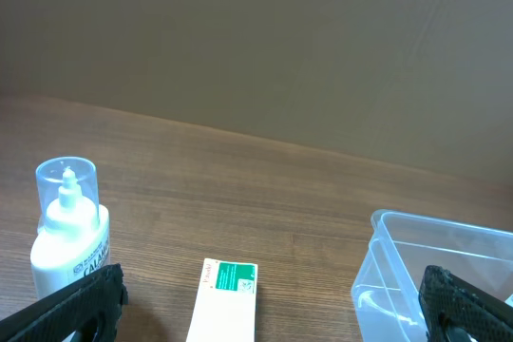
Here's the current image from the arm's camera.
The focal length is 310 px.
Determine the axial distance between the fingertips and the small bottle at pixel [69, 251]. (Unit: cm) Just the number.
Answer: 7.5
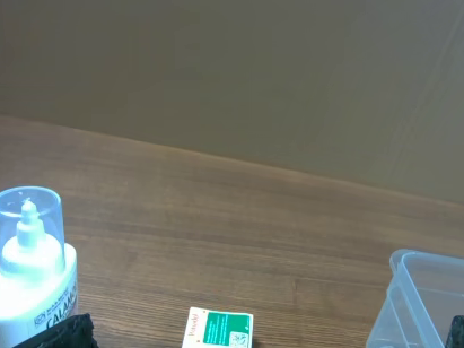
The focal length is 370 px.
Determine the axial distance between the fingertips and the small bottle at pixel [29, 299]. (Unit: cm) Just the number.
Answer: 7.4
